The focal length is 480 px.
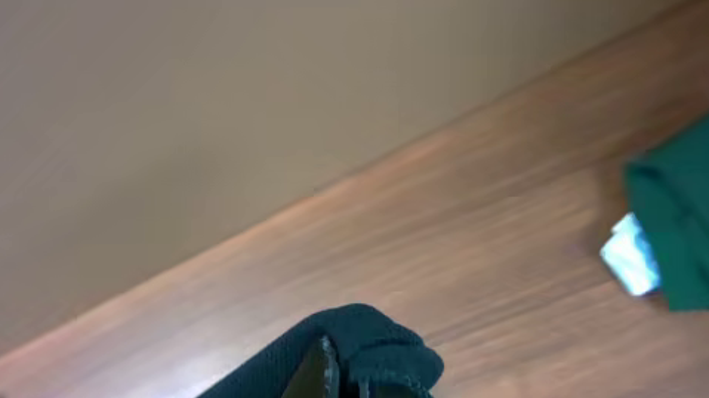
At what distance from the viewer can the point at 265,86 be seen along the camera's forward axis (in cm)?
45.5

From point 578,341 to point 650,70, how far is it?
0.313 meters

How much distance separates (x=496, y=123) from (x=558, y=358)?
0.269 meters

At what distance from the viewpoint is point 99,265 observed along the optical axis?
0.604 meters

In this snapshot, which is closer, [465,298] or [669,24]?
[465,298]

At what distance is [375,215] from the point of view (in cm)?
57.6

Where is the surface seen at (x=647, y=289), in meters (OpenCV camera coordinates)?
(0.260, 0.080, 0.425)

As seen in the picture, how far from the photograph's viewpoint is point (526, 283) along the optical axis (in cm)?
47.9

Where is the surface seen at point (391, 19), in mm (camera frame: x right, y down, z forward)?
(34, -166, 437)

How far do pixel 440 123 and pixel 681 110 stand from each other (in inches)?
10.06

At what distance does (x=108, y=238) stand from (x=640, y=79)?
25.07 inches

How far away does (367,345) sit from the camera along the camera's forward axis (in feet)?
0.276

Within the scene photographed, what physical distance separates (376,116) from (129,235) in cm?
32.6

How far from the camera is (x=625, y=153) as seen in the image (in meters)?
0.497

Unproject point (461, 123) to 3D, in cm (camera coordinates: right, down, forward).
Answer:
(13.1, -9.3, 58.7)

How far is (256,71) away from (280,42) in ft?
0.125

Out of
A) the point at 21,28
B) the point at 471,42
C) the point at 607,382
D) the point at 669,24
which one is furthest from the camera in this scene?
the point at 669,24

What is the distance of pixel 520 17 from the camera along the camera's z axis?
0.484 metres

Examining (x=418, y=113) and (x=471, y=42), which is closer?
(x=471, y=42)

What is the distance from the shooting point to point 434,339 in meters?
0.489

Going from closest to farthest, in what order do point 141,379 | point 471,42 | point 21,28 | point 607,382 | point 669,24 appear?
1. point 21,28
2. point 607,382
3. point 471,42
4. point 669,24
5. point 141,379

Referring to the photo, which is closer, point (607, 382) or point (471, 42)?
point (607, 382)

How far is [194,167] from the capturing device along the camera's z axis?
51.6 cm
